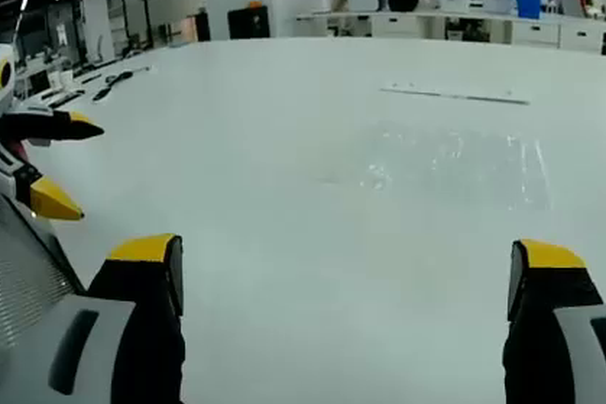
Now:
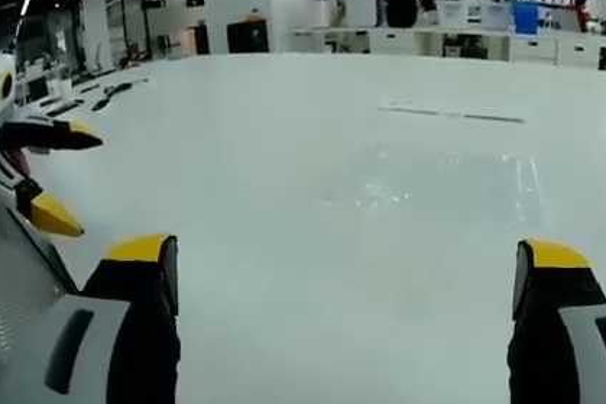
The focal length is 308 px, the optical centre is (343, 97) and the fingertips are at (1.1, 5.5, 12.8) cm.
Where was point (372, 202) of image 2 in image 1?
[376, 183]
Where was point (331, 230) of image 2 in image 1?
[334, 213]
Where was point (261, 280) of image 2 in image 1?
[263, 264]
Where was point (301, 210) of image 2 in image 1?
[303, 193]
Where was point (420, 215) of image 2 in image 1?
[422, 197]
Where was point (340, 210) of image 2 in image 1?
[342, 193]
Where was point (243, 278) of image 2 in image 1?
[246, 263]
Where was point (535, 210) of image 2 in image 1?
[541, 193]
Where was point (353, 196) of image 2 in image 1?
[356, 177]
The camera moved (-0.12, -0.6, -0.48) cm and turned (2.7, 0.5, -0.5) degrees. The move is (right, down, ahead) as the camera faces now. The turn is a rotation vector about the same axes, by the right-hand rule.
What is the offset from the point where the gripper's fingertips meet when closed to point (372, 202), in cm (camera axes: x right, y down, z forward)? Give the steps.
Same point in image 1: (376, 183)
Lens distortion: small
Without the rotation = (376, 183) rotated by (-2.7, -0.5, 0.5) degrees = (373, 199)
Shift in y = 199 - 202 = -3 px, too small to triangulate
Depth ≈ 33.0 cm
Right of the camera ≈ 3.3 cm
Down from the camera ≈ 11.8 cm
From the fingertips = (right, down, depth) - fingertips = (3.3, 11.8, 33.0) - (1.1, 5.5, 12.8) = (2.2, 6.3, 20.2) cm
Is that point where the fingertips would close? no
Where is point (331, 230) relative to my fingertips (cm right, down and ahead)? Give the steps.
Same point in image 1: (334, 213)
Lens distortion: small
Without the rotation = (334, 213) rotated by (-2.7, -0.5, 0.5) degrees = (330, 230)
Shift in x = 330 - 331 = -1 px, too small to triangulate
Depth ≈ 28.6 cm
Right of the camera ≈ -1.1 cm
Down from the camera ≈ 13.2 cm
From the fingertips = (right, down, depth) - fingertips = (-1.1, 13.2, 28.6) - (1.1, 5.5, 12.8) = (-2.2, 7.7, 15.8) cm
Is that point where the fingertips would close? no
